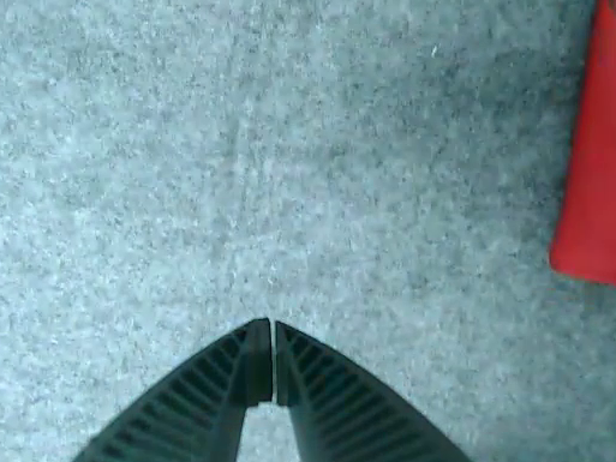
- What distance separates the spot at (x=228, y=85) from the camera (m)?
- 0.204 metres
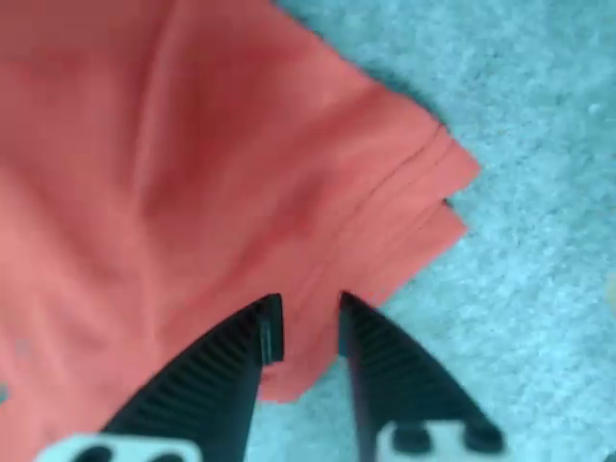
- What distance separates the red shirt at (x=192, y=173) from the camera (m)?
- 0.137 metres
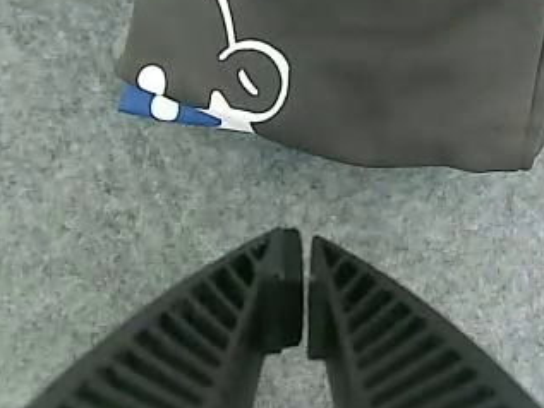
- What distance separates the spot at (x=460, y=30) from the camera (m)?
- 0.252 metres
